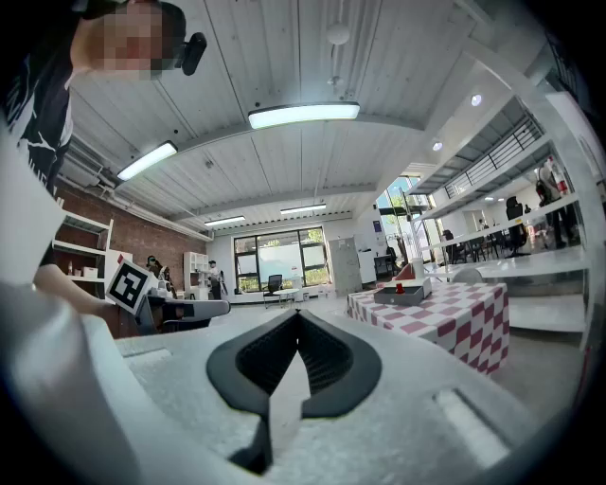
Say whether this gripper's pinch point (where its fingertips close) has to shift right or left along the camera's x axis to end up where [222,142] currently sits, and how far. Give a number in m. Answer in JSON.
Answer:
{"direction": "left", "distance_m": 0.997}

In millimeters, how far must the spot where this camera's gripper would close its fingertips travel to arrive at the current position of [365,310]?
732

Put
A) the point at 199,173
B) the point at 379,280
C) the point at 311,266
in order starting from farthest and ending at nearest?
the point at 311,266 → the point at 379,280 → the point at 199,173

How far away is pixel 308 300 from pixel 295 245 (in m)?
2.009

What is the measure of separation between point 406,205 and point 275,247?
4398mm

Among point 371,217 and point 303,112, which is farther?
point 371,217

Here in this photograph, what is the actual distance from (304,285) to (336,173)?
12.392 feet

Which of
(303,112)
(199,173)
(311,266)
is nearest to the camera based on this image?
(303,112)

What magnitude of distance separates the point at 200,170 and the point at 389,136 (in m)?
3.359

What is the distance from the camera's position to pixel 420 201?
5.848 meters

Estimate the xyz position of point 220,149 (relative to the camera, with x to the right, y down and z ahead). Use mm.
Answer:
(-1241, -1378, 1804)

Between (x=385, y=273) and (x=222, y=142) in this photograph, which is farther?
(x=385, y=273)

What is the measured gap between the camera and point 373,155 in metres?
2.371

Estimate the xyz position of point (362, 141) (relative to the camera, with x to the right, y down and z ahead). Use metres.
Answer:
(1.015, -1.639, 2.023)

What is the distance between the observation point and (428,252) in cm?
529.1

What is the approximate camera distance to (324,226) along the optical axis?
5.200 meters

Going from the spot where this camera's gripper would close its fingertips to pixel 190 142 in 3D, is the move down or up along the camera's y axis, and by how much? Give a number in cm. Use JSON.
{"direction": "up", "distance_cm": 137.5}

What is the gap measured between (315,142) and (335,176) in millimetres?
1141

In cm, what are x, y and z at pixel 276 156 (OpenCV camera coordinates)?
(-43.2, -140.2, 221.5)

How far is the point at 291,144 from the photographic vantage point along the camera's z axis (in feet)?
6.549

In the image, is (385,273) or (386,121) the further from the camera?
(385,273)

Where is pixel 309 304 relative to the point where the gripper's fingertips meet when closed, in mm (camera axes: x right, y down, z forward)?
(226, 1820, 3797)

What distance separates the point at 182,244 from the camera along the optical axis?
3916 mm

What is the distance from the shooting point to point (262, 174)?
2627 mm

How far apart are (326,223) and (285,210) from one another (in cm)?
211.2

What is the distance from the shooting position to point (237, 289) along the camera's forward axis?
4.902 m

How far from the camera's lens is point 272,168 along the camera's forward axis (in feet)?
8.153
